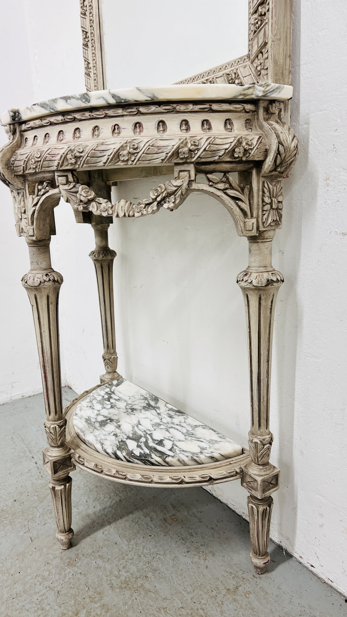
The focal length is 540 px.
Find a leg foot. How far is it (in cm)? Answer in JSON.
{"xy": [259, 530], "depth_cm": 103.6}
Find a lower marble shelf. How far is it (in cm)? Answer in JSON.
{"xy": [147, 428], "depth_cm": 119.6}
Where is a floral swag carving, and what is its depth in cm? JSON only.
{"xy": [125, 206], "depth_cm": 89.4}
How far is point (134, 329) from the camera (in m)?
1.544
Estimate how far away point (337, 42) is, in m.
0.885
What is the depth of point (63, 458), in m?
1.132
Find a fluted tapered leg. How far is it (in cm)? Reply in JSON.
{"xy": [259, 389], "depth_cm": 99.0}
